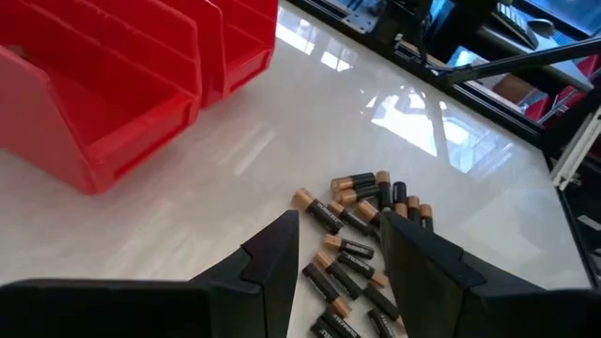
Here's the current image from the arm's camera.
### Is pixel (352, 213) nearer than 20 inches to the camera or not?
yes

### what is distance of pixel (186, 125) to the camera
Use inches. Reply in plain English.
By my estimate, pixel (186, 125) is 9.3 inches from the camera.

### Is the separation between pixel (63, 38) and the camera under 5 inches?
no

